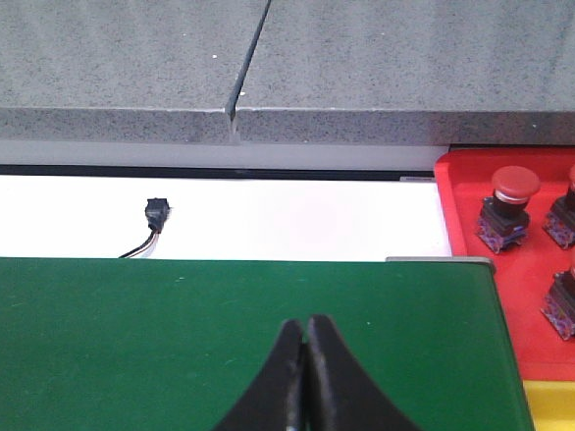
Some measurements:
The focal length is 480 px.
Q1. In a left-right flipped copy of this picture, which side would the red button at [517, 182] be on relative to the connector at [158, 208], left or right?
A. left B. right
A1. A.

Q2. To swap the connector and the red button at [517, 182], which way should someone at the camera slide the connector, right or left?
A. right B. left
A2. A.

